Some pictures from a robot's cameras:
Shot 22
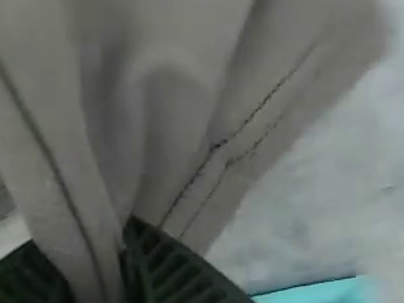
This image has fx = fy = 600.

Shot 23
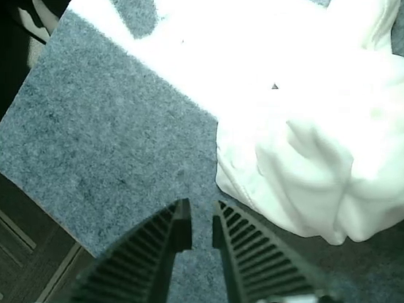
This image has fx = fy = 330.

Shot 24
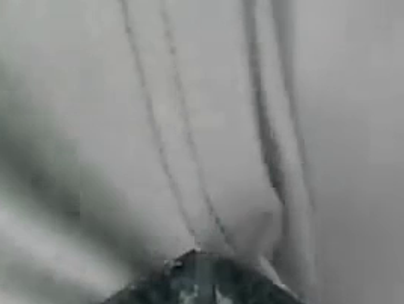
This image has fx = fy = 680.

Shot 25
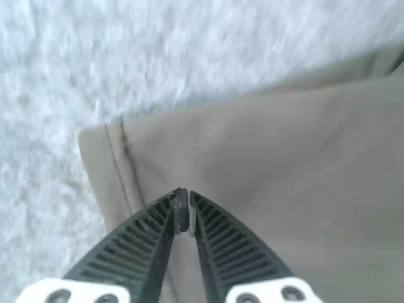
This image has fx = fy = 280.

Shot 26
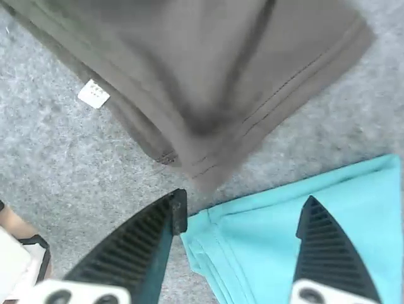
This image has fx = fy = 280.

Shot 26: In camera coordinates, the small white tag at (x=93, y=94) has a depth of 195 millimeters.
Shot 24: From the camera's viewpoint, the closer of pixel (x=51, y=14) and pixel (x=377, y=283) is pixel (x=51, y=14).
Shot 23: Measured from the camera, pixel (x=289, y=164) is 227 millimeters away.
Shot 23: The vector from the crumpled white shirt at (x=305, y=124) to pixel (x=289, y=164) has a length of 32 millimeters.
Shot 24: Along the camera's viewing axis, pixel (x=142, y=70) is 117 millimeters out.
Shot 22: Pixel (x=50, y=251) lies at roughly 119 millimeters from the camera.
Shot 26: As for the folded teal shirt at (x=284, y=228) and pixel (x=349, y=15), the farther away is the folded teal shirt at (x=284, y=228).
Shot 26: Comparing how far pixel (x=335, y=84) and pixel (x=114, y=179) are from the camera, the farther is pixel (x=114, y=179).
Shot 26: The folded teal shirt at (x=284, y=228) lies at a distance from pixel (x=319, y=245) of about 124 millimeters.
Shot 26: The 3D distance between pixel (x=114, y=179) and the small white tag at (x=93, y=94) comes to 67 millimeters.
